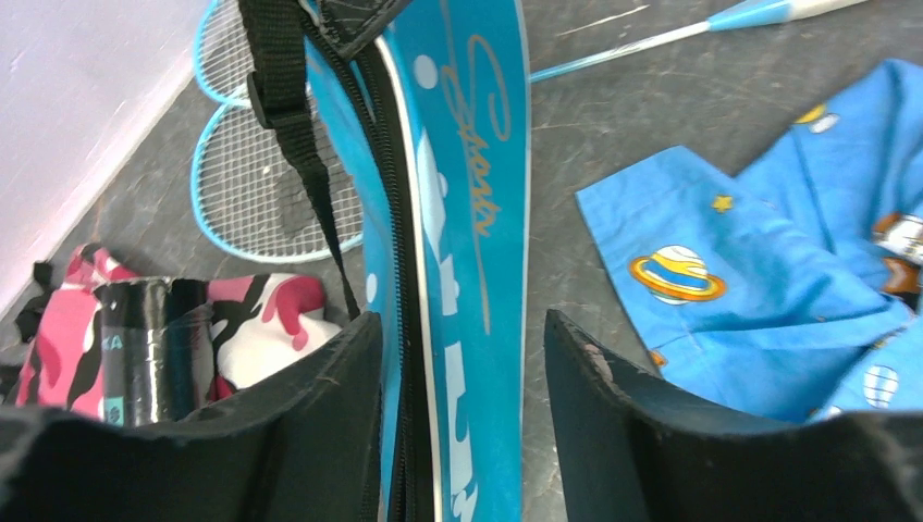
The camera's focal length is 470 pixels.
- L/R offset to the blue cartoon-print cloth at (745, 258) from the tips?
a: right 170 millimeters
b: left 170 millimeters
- a: right 170 millimeters
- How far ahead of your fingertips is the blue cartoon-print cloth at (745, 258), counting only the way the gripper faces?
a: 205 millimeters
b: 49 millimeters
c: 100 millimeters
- c: 100 millimeters
